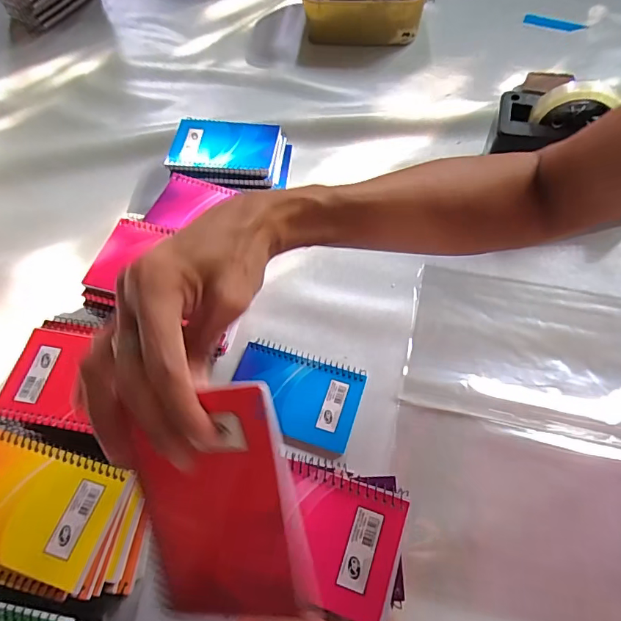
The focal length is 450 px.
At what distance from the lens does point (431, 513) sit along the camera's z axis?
388mm

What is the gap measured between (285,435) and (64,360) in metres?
0.21

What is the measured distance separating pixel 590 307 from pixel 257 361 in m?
0.37

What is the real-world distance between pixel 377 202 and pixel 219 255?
0.363 ft

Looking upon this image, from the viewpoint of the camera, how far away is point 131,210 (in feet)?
1.93

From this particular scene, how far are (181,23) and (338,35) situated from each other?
0.31m

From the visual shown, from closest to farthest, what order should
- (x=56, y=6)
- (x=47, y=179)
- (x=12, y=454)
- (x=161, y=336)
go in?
(x=161, y=336) → (x=12, y=454) → (x=47, y=179) → (x=56, y=6)

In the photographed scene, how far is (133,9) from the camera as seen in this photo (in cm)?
83.7

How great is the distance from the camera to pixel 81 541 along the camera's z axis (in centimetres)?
32.7

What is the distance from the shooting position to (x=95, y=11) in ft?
2.86

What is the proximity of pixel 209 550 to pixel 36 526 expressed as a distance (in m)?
0.18

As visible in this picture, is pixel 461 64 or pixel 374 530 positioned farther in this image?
pixel 461 64

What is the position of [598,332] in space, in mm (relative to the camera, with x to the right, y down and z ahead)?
(303, 24, 458)

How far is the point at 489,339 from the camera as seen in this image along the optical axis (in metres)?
0.46

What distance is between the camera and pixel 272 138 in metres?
0.58

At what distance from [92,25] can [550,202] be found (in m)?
0.93

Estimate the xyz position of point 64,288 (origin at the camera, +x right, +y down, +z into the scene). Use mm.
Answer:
(-286, -26, 539)

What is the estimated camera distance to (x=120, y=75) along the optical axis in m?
0.75

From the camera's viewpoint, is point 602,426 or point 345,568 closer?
point 345,568

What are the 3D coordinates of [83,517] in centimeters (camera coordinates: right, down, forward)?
(-16.4, 15.0, 33.3)

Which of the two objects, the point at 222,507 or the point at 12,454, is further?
the point at 12,454

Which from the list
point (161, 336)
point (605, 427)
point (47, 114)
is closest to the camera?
point (161, 336)

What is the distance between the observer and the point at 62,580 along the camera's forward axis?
1.037 feet
